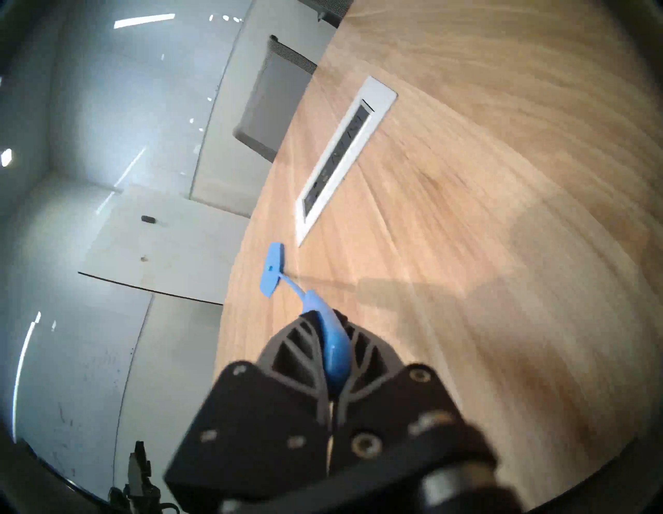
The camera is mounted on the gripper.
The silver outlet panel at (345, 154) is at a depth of 33 centimeters.
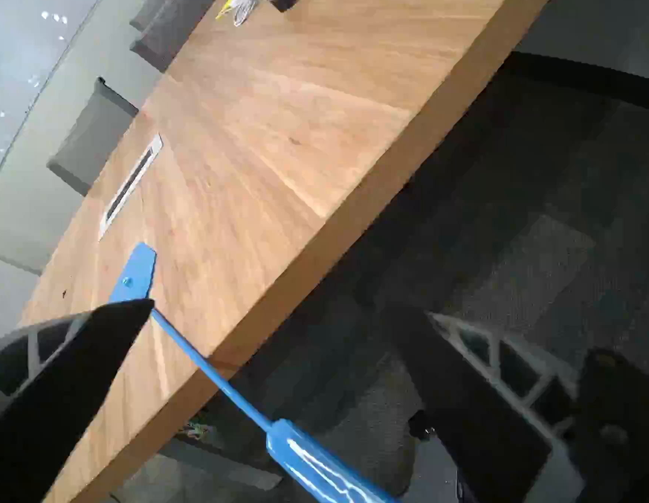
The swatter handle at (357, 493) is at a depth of 16 centimeters.
